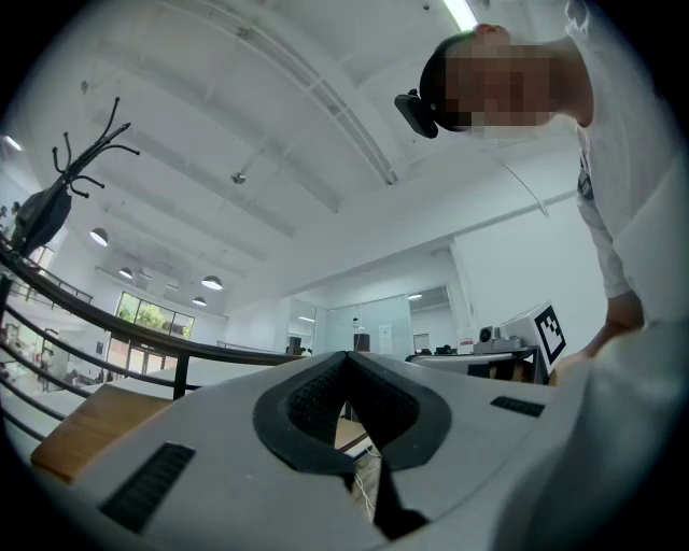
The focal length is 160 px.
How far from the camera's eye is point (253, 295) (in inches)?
187.52

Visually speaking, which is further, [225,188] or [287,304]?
[287,304]

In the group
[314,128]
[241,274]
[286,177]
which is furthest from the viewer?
[241,274]

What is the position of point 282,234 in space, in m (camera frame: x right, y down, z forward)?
(-1.715, -1.144, 4.258)

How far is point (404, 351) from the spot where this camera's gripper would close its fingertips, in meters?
4.38

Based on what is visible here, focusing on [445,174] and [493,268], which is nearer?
[493,268]

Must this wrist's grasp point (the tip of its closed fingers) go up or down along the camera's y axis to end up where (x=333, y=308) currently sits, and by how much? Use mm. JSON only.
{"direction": "down", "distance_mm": 1107}

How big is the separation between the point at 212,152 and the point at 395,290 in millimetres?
5402

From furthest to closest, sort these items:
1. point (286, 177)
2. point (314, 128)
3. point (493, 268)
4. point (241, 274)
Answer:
point (241, 274) → point (286, 177) → point (314, 128) → point (493, 268)

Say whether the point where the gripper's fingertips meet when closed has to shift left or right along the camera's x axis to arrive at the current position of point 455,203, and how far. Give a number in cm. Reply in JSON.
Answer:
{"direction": "right", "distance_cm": 151.0}

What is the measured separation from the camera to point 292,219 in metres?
3.99

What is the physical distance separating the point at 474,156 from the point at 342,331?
5428 millimetres

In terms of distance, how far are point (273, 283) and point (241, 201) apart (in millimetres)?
2222

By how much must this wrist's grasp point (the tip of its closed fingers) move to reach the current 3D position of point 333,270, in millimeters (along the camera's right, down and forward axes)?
(-218, -140, 2805)

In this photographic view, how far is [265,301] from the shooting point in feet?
14.98

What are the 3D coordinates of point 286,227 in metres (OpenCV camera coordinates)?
(-1.580, -1.309, 4.212)

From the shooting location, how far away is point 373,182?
301.7 centimetres

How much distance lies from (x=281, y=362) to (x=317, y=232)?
3134 millimetres

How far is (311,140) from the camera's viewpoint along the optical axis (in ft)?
7.49

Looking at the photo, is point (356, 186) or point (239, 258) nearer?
point (356, 186)

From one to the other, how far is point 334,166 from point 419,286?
3536 mm

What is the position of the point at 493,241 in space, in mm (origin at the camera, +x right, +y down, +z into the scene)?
(1732, -395, 1490)

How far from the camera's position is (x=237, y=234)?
4140 mm

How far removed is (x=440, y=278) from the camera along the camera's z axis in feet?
12.71

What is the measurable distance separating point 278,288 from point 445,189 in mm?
4031

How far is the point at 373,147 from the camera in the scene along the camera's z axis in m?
2.13

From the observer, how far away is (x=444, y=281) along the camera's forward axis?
12.456ft
